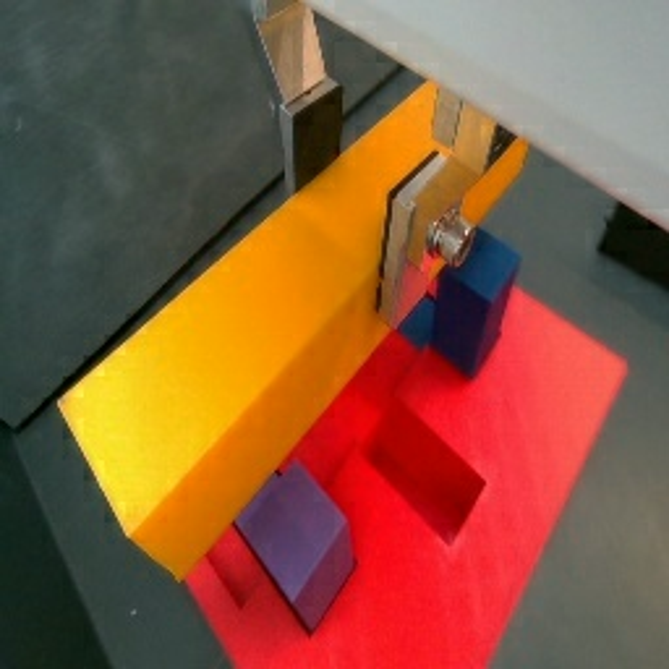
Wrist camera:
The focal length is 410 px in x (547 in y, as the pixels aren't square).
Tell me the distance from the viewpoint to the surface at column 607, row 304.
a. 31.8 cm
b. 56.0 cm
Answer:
a
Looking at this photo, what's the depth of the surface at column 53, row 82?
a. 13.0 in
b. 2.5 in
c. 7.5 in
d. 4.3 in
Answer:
a
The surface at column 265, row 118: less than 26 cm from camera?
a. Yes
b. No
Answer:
b
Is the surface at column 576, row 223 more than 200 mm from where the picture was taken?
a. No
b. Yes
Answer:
b
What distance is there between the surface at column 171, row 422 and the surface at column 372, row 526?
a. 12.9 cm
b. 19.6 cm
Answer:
a
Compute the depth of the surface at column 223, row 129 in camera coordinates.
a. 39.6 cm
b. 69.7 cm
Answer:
a
